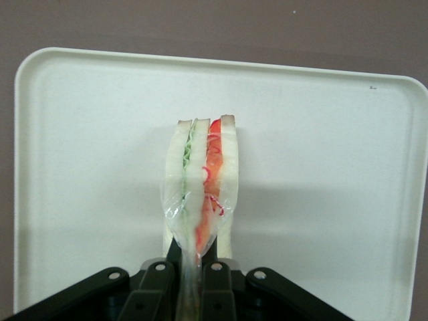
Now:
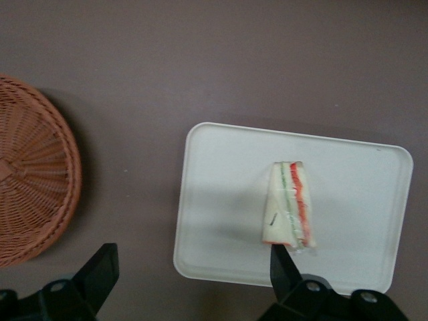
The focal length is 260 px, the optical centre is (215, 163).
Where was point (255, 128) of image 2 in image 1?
[148, 55]
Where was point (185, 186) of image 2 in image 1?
[25, 171]
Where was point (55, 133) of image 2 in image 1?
out of view
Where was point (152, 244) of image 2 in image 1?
out of view
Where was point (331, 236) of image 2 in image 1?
[302, 244]
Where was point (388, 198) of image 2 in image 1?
[394, 171]
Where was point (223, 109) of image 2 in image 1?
[86, 22]
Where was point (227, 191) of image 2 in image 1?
[107, 176]
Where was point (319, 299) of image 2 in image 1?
on the gripper
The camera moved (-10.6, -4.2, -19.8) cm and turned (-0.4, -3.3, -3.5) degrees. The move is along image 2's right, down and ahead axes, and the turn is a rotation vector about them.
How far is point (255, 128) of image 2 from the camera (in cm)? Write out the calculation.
In image 1: (148, 55)
Lens distortion: small
With the camera's turn undone = (148, 55) rotated by (0.4, 3.3, 3.5) degrees = (170, 51)
Parallax in x = 170 - 255 = -85 px
Pixels from centre = 170 - 215 = -45 px
Depth = (focal length * move right - pixels from centre * move ahead) / parallax = (260 * (-10.6) - (-45) * (-19.8)) / (-85) = (-2756 - 891) / (-85) = -3647 / (-85) = 42.9 cm
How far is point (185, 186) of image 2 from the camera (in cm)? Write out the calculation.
In image 1: (25, 171)
Lens distortion: small
With the camera's turn undone = (25, 171) rotated by (0.4, 3.3, 3.5) degrees = (47, 158)
Parallax in x = 47 - 185 = -138 px
Pixels from centre = 47 - 215 = -168 px
Depth = (focal length * move right - pixels from centre * move ahead) / parallax = (260 * (-10.6) - (-168) * (-19.8)) / (-138) = (-2756 - 3326.4) / (-138) = -6082.4 / (-138) = 44.1 cm
